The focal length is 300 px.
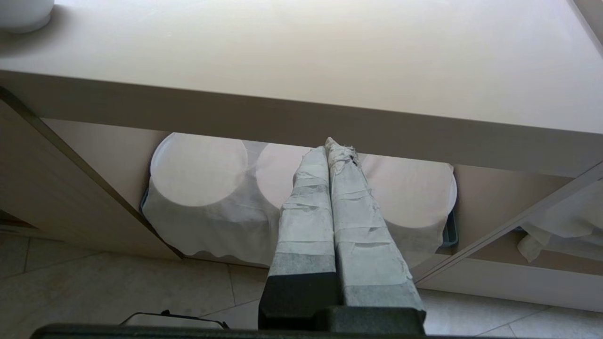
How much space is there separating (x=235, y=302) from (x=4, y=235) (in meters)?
0.95

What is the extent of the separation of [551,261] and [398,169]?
1.598 feet

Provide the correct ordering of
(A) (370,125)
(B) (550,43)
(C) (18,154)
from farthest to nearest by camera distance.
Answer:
(C) (18,154) > (B) (550,43) > (A) (370,125)

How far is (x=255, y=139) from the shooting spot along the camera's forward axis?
42.1 centimetres

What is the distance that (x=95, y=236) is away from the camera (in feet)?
3.11

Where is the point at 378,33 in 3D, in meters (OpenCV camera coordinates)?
(0.100, -0.186, 0.404)

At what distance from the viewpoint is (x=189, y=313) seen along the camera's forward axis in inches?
40.56

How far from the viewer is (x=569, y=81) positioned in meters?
0.37

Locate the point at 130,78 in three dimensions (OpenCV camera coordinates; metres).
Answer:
(-0.197, -0.106, 0.340)

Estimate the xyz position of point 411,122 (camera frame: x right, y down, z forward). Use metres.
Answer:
(0.124, -0.057, 0.345)

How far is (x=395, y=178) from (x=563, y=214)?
1.125ft

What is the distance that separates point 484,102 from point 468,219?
0.43 metres

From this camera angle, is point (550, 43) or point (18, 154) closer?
point (550, 43)

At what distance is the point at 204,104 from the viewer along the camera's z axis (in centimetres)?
35.4

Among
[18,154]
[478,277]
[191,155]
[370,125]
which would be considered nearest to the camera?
[370,125]

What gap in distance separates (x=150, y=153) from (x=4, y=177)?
0.921ft

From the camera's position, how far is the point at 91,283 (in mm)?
1077

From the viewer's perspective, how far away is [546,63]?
0.39 m

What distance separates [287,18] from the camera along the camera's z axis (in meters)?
0.41

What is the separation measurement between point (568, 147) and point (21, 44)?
67.8 cm

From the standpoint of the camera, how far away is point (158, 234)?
0.87m

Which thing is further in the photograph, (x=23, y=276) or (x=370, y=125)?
(x=23, y=276)

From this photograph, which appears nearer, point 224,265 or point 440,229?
point 440,229
